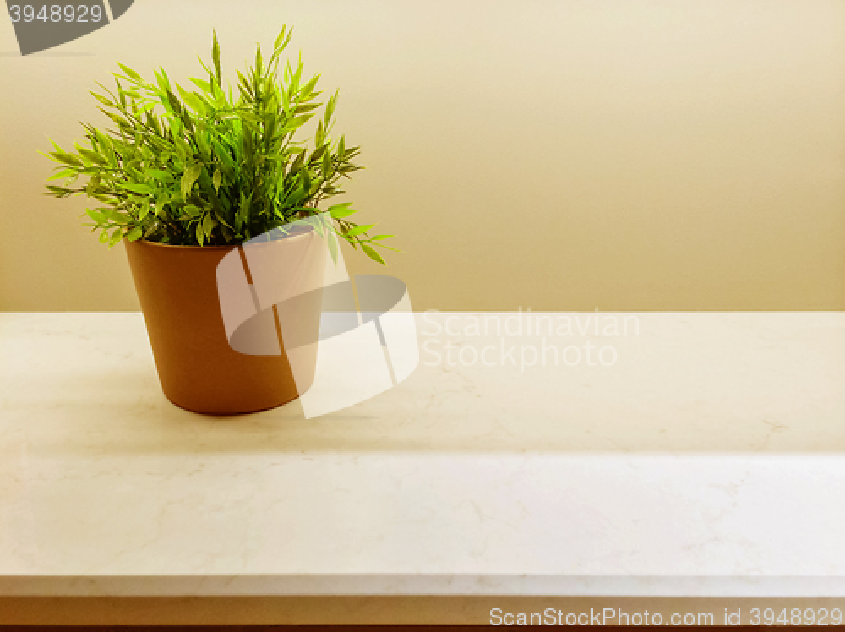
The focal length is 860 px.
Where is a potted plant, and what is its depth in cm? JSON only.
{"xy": [212, 207], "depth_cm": 54.4}
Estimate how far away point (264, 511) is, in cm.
51.3
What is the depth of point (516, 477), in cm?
54.5
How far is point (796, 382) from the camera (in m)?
0.661
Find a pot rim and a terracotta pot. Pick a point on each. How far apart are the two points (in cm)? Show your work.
Pot rim: at (220, 247), depth ≈ 54.6 cm
Terracotta pot: at (205, 332), depth ≈ 57.1 cm
Gap in the image plane ≈ 5.6 cm
Depth gap = 57.1 - 54.6 = 2.5 cm
Distance = √(gap in the image plane² + depth gap²) = √(5.6² + 2.5²) = 6.1 cm
